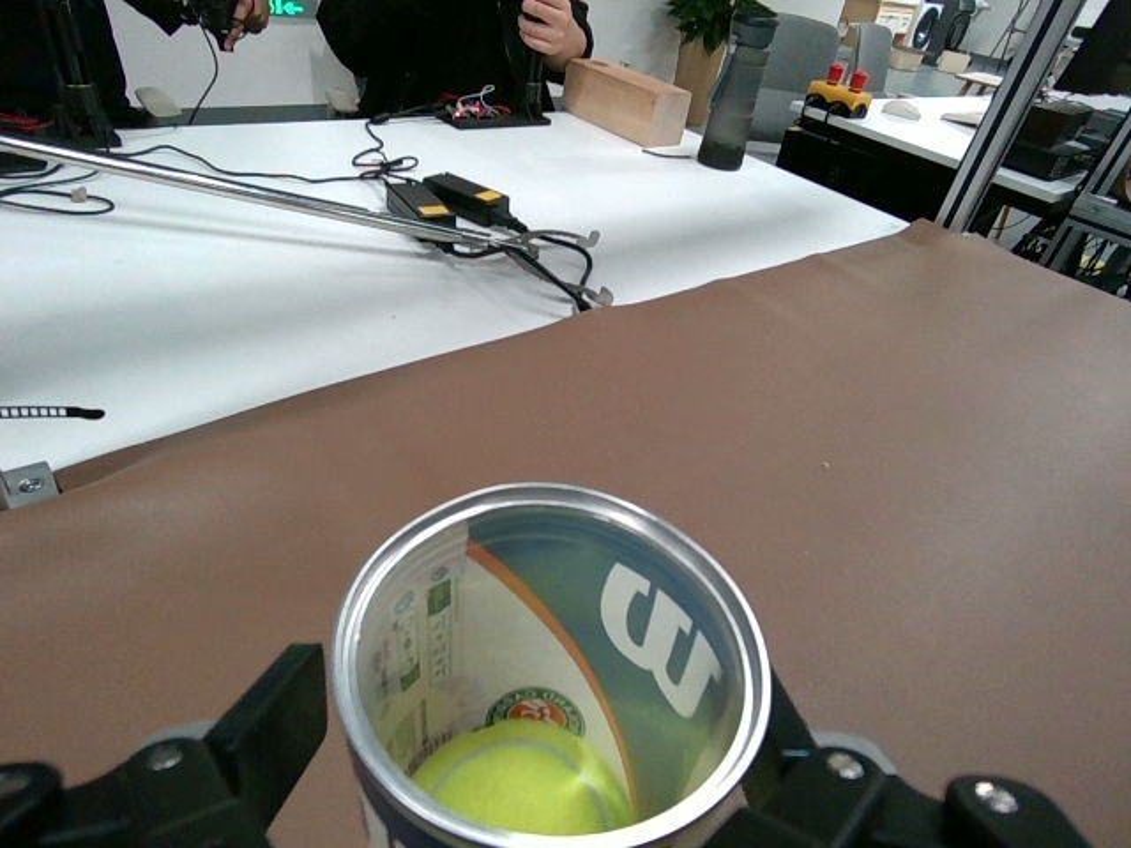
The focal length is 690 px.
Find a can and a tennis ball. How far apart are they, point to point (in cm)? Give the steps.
Can: pixel (548, 601), depth: about 16.7 cm
Tennis ball: pixel (523, 776), depth: about 16.8 cm
Offset in the image plane: about 4.4 cm
Depth offset = 16.8 - 16.7 = 0.1 cm
Total distance = sqrt(offset in the image plane^2 + depth offset^2) = sqrt(4.4^2 + 0.1^2) = 4.4 cm
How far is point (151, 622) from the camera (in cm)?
33.3
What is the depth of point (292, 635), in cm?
34.0
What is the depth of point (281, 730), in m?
0.129
